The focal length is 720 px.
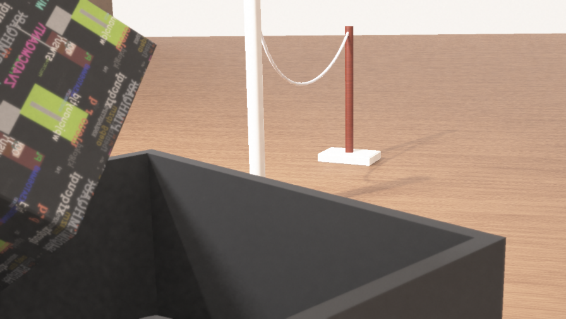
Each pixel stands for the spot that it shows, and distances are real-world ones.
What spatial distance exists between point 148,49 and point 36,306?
20.0 centimetres

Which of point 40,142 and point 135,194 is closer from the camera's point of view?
point 40,142

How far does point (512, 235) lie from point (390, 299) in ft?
1.995

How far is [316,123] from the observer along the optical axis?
1535mm

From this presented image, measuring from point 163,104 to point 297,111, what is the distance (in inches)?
15.16

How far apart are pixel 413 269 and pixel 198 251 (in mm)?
207

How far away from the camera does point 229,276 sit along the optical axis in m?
0.421

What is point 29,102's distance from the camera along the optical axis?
266mm

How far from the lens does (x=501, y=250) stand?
0.290m

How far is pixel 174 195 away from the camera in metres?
0.451

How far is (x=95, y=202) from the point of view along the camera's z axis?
445mm

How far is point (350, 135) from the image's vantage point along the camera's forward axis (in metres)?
1.170

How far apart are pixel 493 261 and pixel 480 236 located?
0.011 m

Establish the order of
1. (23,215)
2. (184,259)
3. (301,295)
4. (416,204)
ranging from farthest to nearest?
(416,204)
(184,259)
(301,295)
(23,215)

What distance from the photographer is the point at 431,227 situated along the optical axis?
1.007 ft

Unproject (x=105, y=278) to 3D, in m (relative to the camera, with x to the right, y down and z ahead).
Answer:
(-0.113, 0.075, 0.458)

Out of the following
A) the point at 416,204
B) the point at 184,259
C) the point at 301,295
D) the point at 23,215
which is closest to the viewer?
the point at 23,215

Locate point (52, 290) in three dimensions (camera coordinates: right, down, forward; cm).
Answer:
(-13.8, 7.8, 43.4)

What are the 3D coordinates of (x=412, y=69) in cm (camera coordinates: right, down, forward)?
(46.4, -32.1, 257.9)

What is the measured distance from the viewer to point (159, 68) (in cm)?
281.6

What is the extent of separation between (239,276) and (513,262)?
0.406m

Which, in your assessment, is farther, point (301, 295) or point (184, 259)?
point (184, 259)

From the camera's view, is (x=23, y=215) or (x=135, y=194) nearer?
(x=23, y=215)
